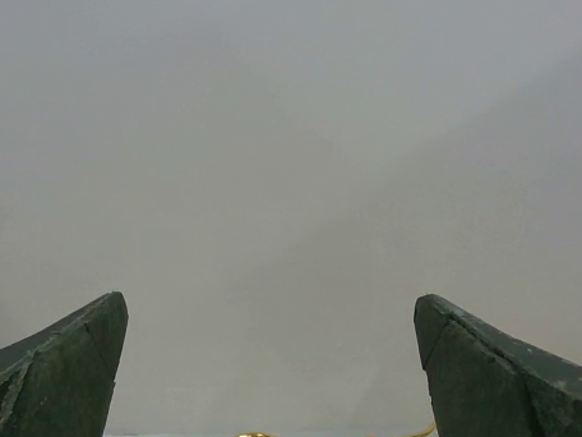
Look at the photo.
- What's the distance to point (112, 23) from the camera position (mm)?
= 391
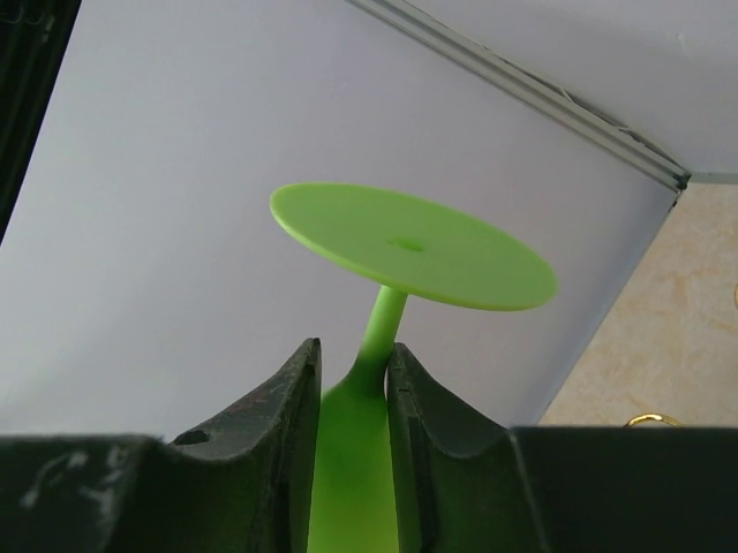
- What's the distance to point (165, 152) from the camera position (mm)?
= 687
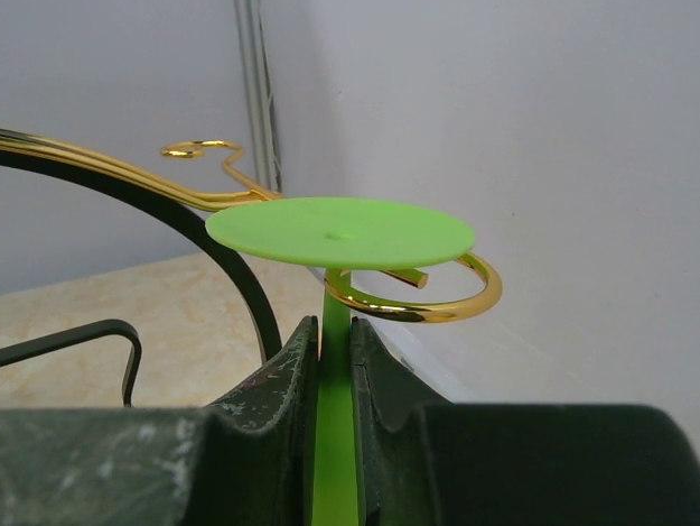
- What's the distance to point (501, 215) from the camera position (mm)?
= 345
